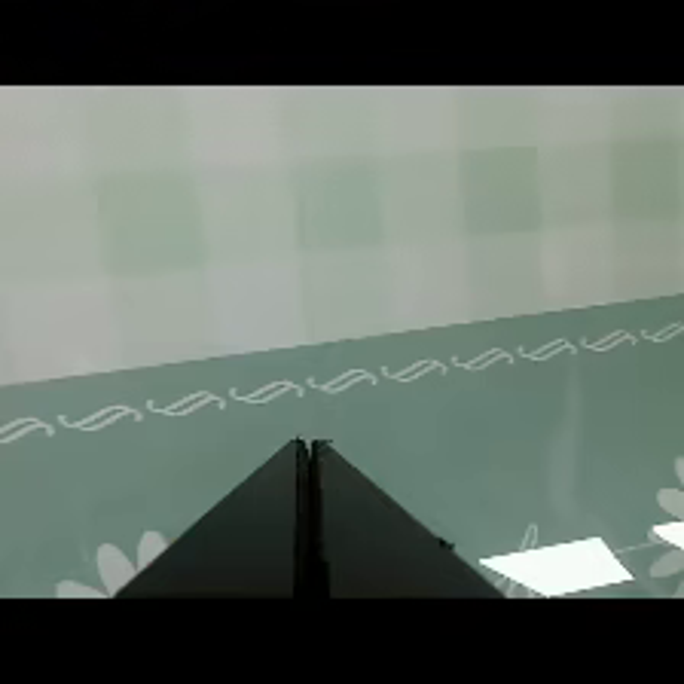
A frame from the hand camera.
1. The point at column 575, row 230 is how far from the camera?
Looks like 0.367 m.
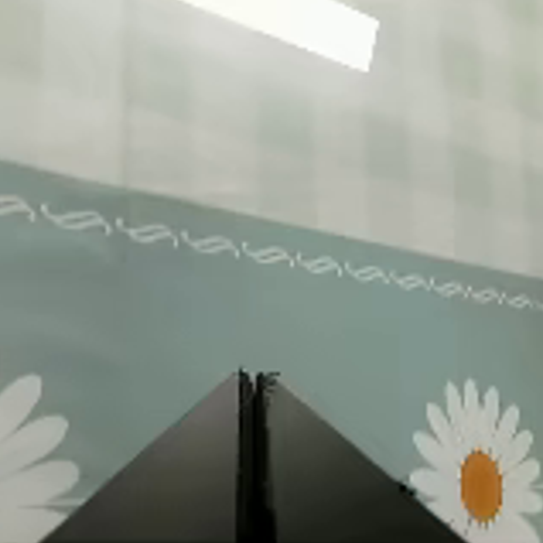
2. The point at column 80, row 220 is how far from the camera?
Looks like 0.355 m.
